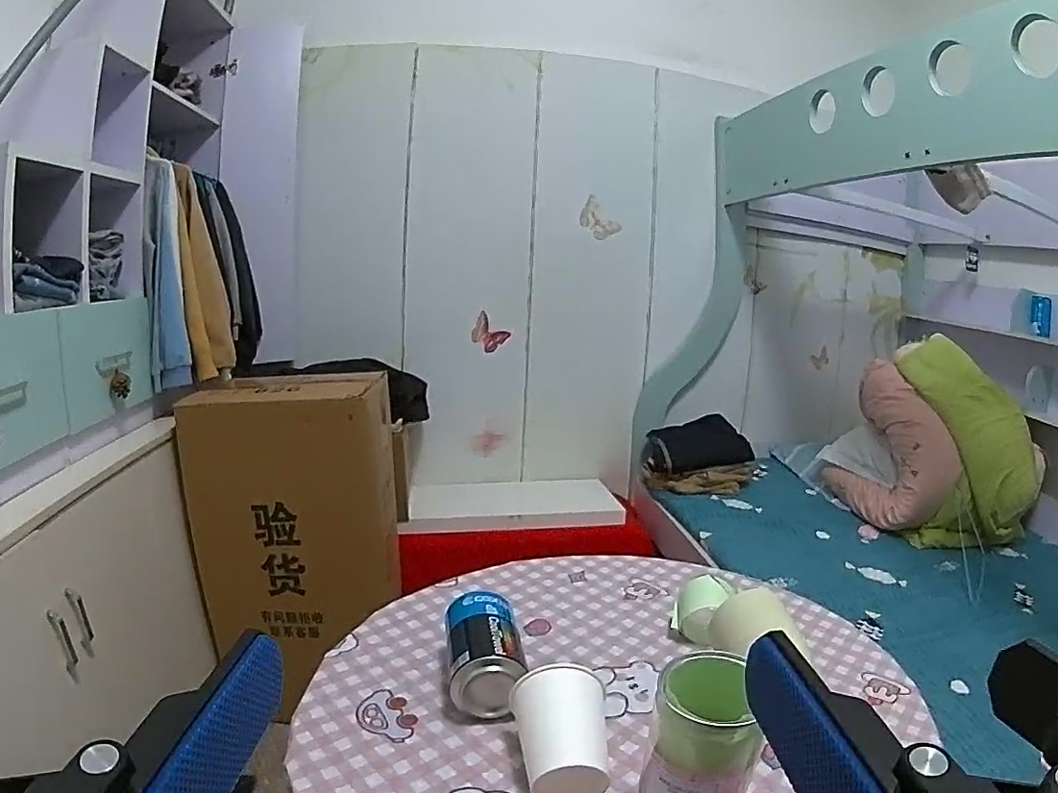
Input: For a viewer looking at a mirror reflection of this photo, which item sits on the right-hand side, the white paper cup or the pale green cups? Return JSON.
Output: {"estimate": "the white paper cup"}
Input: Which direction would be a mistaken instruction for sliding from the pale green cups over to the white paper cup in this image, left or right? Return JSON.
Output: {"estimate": "right"}
